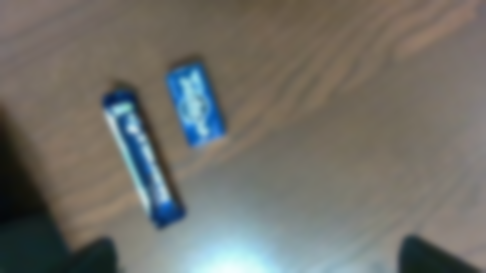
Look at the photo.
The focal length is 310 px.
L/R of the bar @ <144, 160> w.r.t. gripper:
left
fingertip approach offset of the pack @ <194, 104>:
8.8 in
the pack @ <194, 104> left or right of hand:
left
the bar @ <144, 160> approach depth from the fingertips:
7.9 in
